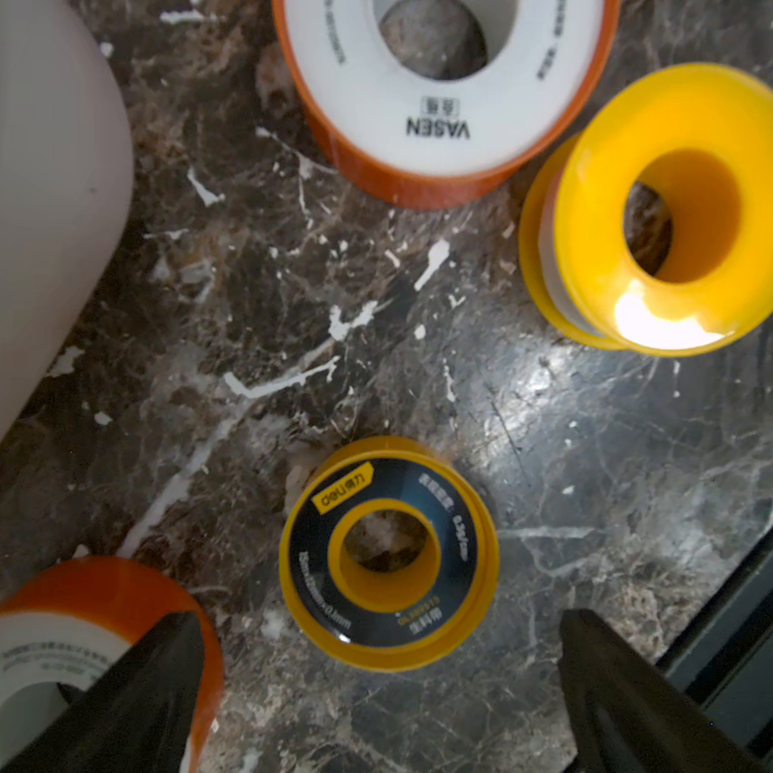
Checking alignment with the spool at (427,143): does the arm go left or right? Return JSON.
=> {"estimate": "right"}
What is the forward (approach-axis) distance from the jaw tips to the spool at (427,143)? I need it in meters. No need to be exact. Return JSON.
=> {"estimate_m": 0.04}
